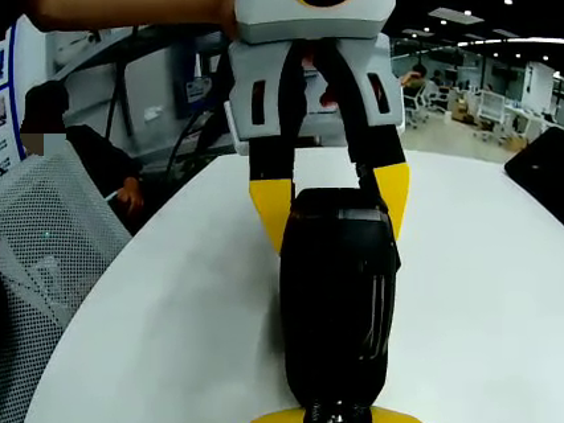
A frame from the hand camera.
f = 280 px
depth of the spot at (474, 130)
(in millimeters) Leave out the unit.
3692

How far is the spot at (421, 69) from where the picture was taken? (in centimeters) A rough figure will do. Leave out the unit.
452

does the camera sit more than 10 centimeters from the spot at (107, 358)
yes

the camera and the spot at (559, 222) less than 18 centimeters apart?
no

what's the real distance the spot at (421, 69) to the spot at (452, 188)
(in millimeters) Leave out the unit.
5593

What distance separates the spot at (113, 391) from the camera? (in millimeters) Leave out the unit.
131

